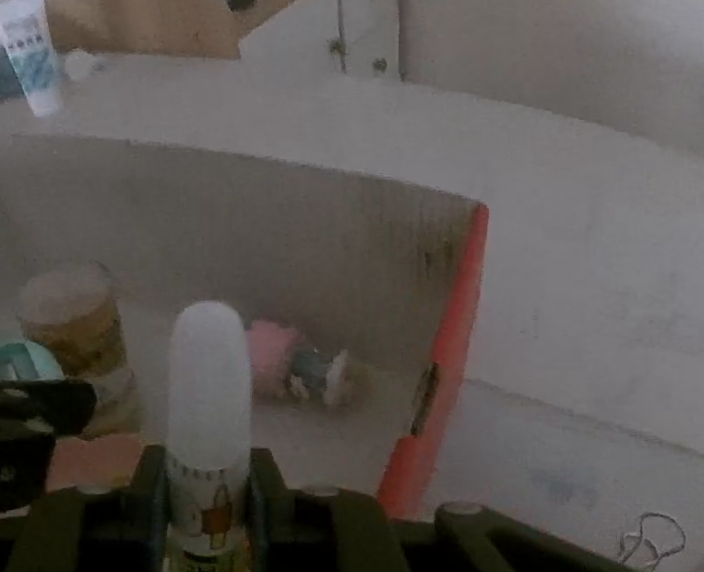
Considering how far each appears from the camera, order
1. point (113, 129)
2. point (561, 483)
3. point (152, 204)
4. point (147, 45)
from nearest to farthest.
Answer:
point (561, 483)
point (152, 204)
point (113, 129)
point (147, 45)

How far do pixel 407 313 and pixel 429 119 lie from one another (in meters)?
0.272

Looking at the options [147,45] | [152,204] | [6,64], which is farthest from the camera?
[147,45]

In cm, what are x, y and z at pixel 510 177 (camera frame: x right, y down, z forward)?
(11.6, -7.7, 46.1)

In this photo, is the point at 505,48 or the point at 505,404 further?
the point at 505,48

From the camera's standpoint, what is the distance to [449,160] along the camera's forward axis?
1.561 ft

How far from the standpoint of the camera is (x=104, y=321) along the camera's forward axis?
25.0cm

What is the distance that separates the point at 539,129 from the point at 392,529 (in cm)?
47.9

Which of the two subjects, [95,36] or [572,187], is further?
[95,36]

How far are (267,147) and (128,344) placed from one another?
0.217m

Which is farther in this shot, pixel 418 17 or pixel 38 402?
pixel 418 17

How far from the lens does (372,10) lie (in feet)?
3.231

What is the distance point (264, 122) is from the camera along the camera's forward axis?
0.523m

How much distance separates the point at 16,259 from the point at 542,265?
323 millimetres

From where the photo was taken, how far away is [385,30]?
42.11 inches

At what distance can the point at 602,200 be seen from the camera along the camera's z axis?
443 millimetres

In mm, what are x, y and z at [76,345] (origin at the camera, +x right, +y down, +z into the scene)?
(-109, 24, 244)

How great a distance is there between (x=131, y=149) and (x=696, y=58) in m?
1.054

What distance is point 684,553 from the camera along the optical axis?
0.823ft

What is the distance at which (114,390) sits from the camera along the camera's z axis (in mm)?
266

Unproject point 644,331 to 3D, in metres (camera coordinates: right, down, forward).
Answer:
(0.170, 0.024, 0.350)

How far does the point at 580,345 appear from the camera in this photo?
0.343 m

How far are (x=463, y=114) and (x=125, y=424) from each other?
0.382 m
